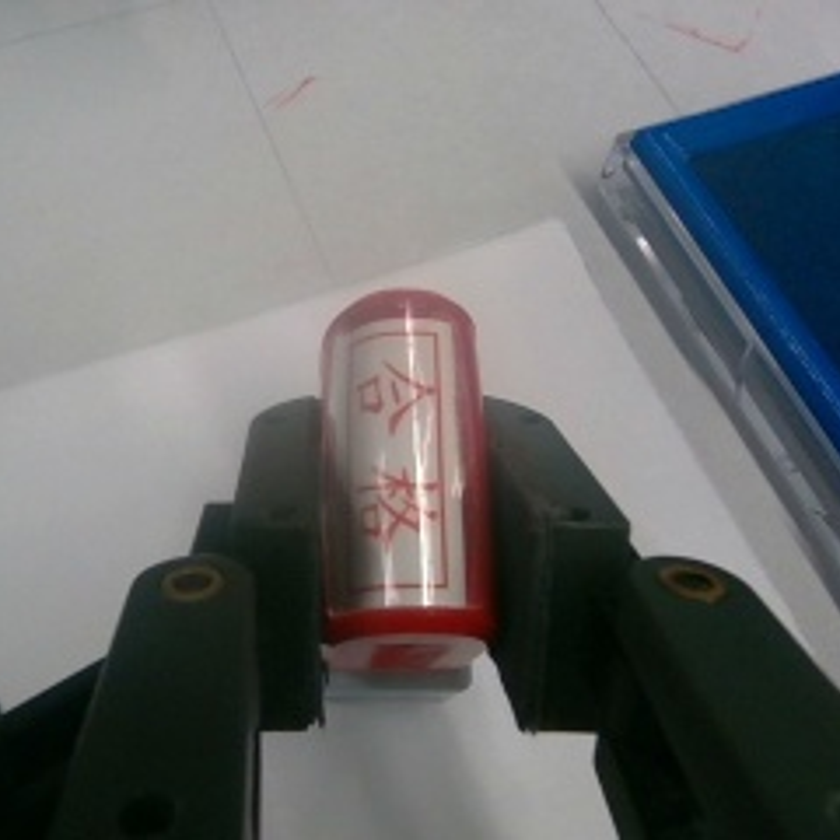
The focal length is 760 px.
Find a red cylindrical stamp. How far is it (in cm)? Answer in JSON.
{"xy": [407, 586], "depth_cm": 8.1}
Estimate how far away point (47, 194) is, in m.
0.166
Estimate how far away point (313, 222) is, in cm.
16.3
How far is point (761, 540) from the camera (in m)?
0.135
